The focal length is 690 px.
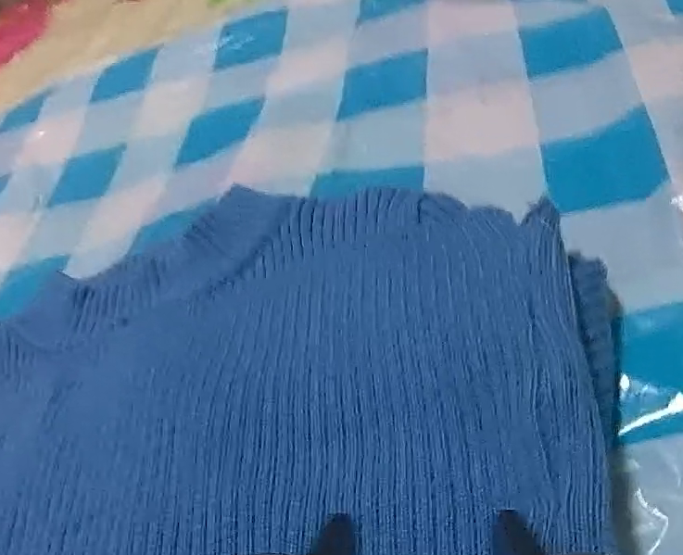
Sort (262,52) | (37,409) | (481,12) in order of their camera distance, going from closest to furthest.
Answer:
(37,409)
(481,12)
(262,52)

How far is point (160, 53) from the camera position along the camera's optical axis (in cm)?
53.2

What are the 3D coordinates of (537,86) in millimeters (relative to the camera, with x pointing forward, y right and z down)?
(342, 99, -101)

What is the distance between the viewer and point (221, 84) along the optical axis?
0.480m

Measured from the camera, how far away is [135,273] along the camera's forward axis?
12.12 inches

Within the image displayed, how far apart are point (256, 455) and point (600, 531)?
10.7cm

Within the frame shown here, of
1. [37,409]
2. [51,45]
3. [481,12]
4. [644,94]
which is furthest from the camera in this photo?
[51,45]

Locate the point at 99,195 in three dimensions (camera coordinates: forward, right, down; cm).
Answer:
(44.2, -16.2, -5.7)

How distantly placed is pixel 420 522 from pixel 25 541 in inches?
5.70

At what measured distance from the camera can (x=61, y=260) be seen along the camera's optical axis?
1.310 feet

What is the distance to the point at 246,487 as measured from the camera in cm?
20.1

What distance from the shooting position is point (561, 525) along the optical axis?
0.153 meters

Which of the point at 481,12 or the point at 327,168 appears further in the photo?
the point at 481,12

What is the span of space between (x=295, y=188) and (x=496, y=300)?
15.4 centimetres

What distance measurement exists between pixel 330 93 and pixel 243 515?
28.6cm

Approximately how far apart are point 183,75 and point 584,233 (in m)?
0.354

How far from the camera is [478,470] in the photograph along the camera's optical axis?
17.7 cm

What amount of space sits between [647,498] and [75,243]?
1.159ft

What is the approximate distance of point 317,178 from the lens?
1.118 ft

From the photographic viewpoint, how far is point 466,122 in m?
0.341

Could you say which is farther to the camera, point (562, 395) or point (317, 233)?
point (317, 233)

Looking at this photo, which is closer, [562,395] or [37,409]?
[562,395]

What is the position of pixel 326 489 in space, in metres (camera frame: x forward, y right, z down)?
(0.192, -0.005, 0.060)
